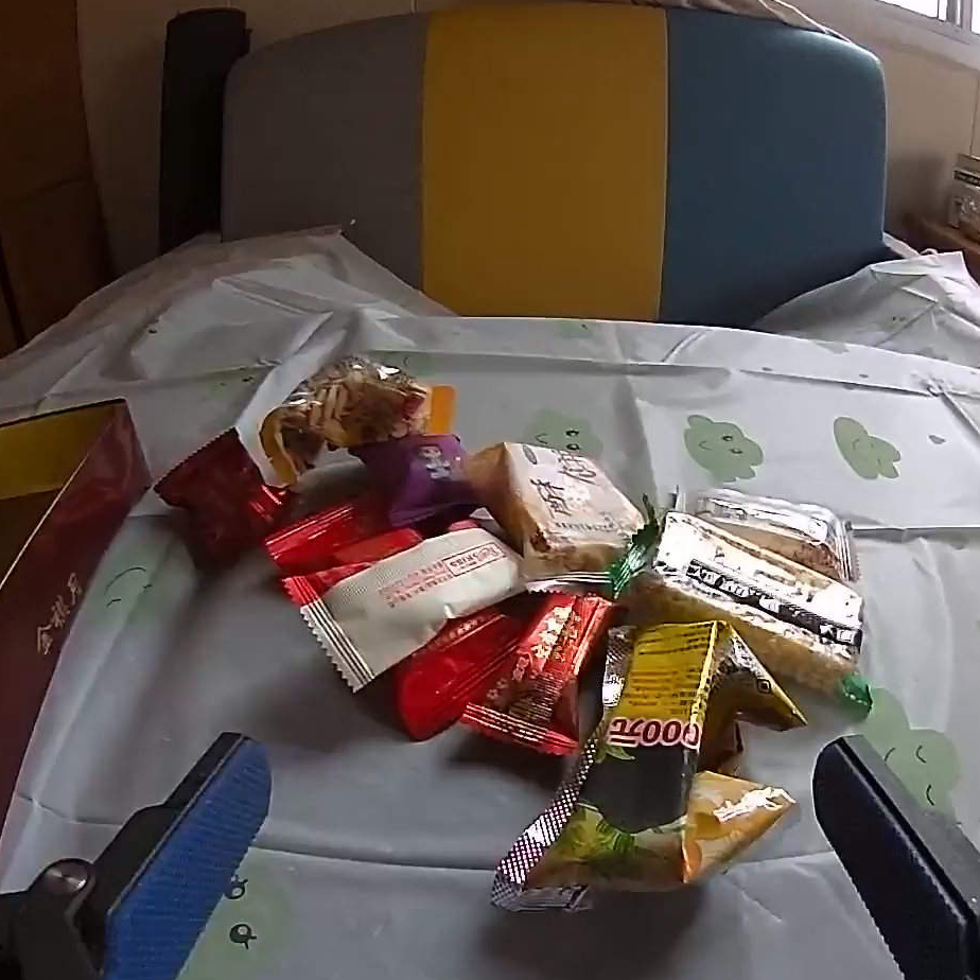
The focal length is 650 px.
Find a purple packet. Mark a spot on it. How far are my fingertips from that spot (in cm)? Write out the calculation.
Where the fingertips would meet: at (546, 727), depth ~ 12.9 cm
Purple packet: at (418, 473), depth ~ 26.0 cm
Ahead = object depth - fingertip depth = 26.0 - 12.9 = 13.1 cm
Right of the fingertips ~ -5.1 cm
Down from the fingertips ~ -6.7 cm
Distance = sqrt(ahead**2 + right**2 + down**2) = sqrt(13.1**2 + (-5.1)**2 + (-6.7)**2) = 15.6 cm
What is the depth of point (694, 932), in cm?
15.1
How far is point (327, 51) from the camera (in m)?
0.707
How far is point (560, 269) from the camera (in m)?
0.866
